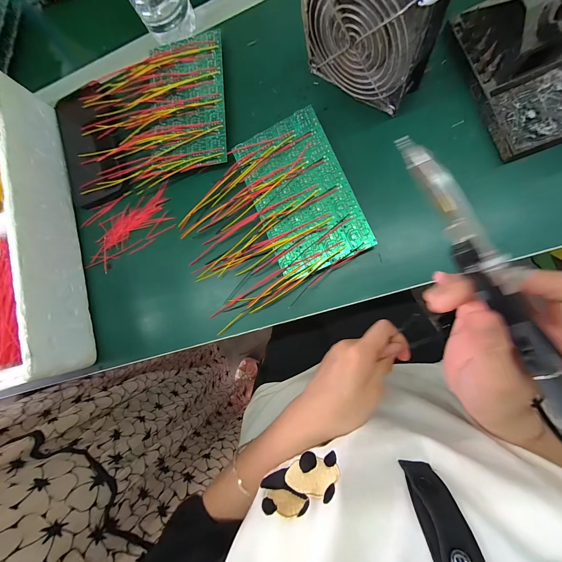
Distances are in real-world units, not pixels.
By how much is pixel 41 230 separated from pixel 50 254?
0.030 m

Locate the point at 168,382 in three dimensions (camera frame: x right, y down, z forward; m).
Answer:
(-0.234, 0.211, 0.548)

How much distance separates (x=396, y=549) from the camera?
0.154 m

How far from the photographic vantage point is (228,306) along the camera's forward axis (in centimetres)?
30.8

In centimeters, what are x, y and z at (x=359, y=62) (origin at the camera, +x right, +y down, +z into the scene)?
(7.6, -21.1, 25.3)

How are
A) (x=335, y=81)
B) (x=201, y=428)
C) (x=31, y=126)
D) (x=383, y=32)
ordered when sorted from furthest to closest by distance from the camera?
(x=201, y=428) → (x=31, y=126) → (x=335, y=81) → (x=383, y=32)

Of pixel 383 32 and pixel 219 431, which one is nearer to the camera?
pixel 383 32

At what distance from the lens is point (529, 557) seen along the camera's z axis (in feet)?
0.466

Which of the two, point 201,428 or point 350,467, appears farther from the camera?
point 201,428

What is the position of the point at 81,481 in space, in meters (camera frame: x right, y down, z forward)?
(-0.233, 0.234, 0.307)

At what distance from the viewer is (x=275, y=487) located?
0.215 meters

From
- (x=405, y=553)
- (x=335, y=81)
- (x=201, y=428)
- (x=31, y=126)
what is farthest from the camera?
(x=201, y=428)

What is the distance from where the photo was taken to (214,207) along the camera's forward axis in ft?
1.043

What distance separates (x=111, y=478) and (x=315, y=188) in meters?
0.425

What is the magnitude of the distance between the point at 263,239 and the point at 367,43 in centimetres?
20.0

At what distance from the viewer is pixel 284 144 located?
297 mm

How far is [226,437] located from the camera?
0.523 meters

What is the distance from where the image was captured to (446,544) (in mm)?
148

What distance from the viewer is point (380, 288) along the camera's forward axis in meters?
0.282

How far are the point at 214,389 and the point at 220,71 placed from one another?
641 mm

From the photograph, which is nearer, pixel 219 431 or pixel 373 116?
pixel 373 116

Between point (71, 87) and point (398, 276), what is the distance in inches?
20.58

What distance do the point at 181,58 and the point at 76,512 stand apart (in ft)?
1.784
